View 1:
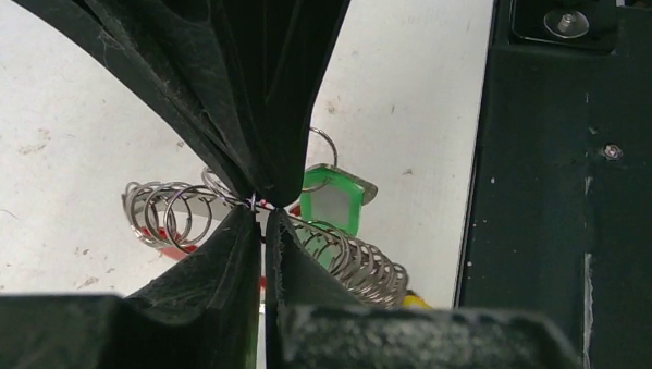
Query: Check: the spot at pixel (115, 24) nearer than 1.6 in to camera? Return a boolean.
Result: false
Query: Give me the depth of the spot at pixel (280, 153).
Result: Depth: 4.8 in.
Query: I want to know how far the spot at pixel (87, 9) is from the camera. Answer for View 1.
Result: About 3.2 in.
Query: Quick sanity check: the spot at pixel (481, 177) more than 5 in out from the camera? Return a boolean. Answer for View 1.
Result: true
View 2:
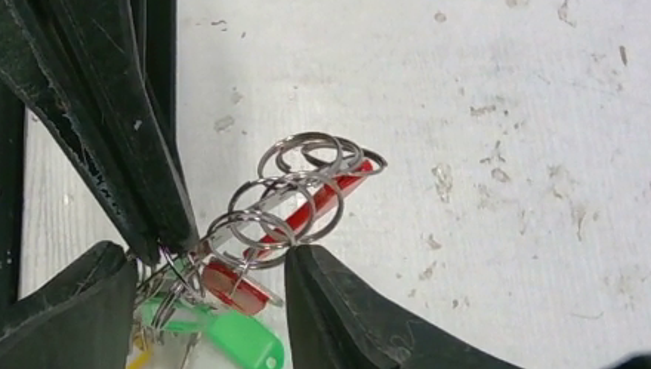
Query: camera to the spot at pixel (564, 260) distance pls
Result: It's 14.4 in away.
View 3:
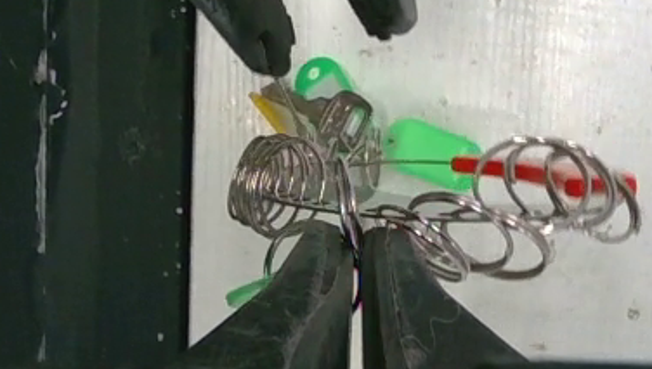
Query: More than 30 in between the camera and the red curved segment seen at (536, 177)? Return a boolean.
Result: false
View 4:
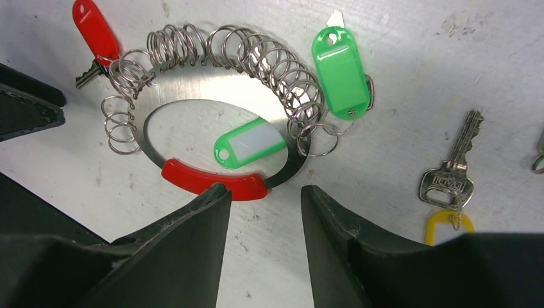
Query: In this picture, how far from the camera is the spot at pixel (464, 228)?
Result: I'd say 5.8 in.
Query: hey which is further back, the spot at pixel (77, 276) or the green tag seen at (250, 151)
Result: The green tag seen at (250, 151), by depth.
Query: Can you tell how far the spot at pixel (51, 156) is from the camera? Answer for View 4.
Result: It's about 9.8 in away.
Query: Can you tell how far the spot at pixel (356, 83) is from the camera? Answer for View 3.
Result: Its depth is about 12.7 in.
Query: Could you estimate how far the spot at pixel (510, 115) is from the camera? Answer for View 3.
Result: About 12.4 in.
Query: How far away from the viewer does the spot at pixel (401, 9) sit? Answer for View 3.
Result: 4.2 in from the camera.
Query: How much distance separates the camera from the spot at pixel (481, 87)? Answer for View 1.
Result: Estimated at 13.4 in.
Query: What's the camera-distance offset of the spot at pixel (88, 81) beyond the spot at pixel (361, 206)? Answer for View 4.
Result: Depth difference is 1.6 in.
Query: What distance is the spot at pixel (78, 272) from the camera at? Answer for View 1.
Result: Close to 11.1 in.
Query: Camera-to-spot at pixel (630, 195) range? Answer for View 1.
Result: About 11.8 in.
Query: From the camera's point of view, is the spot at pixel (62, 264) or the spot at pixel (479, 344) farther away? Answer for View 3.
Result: Looks like the spot at pixel (62, 264).
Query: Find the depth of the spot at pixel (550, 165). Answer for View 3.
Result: It's 12.1 in away.
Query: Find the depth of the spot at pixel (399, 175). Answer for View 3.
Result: It's about 12.6 in away.
